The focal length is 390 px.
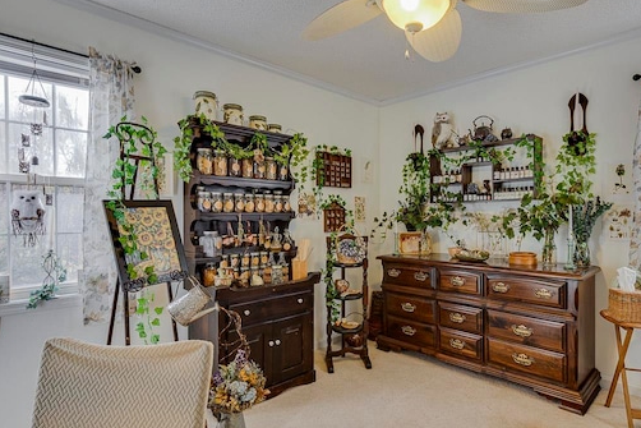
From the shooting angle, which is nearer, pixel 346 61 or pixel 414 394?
pixel 414 394

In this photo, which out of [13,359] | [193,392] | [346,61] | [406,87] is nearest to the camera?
[193,392]

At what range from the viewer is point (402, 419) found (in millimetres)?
2396

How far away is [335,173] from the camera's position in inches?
153

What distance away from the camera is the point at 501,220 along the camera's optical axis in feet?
11.1

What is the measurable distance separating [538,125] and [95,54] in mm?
3313

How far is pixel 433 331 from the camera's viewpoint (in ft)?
10.6

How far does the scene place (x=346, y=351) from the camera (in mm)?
3356

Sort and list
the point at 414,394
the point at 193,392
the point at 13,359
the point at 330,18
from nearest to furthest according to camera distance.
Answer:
the point at 193,392 → the point at 330,18 → the point at 13,359 → the point at 414,394

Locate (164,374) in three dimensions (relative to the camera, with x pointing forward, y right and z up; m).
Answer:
(1.20, -0.48, -0.50)

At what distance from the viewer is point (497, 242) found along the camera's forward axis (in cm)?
342

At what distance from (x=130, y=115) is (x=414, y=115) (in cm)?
272

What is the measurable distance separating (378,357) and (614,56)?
3075 millimetres

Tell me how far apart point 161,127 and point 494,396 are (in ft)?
10.1

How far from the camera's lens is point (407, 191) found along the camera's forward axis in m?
4.08

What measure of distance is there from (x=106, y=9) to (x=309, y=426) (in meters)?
2.90

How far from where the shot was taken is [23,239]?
7.62 feet

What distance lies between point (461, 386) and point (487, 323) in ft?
1.70

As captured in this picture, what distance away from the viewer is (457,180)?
3.59 meters

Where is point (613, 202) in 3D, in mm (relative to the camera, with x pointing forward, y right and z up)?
(2790, 2223, 85)

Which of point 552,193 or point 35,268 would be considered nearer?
point 35,268

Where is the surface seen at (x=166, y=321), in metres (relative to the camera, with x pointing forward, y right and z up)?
(2.79, -1.09, -0.77)

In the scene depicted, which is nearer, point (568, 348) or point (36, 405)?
point (36, 405)
